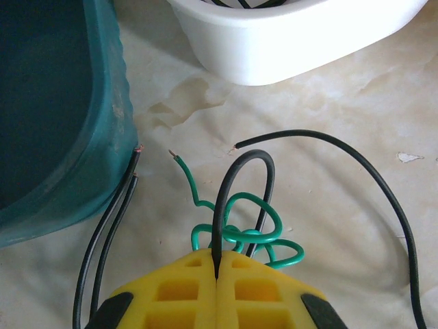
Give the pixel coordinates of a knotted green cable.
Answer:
[232,232]

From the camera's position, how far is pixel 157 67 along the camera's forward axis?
17.7 centimetres

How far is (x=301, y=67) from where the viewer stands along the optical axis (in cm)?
15.0

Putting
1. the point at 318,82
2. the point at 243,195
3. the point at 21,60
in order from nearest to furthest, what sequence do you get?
1. the point at 243,195
2. the point at 318,82
3. the point at 21,60

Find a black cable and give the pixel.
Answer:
[252,154]

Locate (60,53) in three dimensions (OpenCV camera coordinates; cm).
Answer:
(-10.8, -7.9, 18.7)

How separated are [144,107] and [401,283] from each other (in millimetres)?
165

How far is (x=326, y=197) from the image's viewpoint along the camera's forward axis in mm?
139

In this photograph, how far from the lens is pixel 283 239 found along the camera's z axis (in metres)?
0.135

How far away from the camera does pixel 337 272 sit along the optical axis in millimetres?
128

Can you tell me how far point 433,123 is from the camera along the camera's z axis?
0.144 metres

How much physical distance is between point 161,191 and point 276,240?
0.218ft

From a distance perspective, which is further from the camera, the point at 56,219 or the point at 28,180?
the point at 28,180

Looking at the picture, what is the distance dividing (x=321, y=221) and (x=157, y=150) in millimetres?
99

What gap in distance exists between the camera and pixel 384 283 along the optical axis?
12.4 cm

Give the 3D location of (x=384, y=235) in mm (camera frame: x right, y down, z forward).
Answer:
(83, 34, 130)

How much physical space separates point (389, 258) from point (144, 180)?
0.131m

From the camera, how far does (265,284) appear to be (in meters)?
0.071
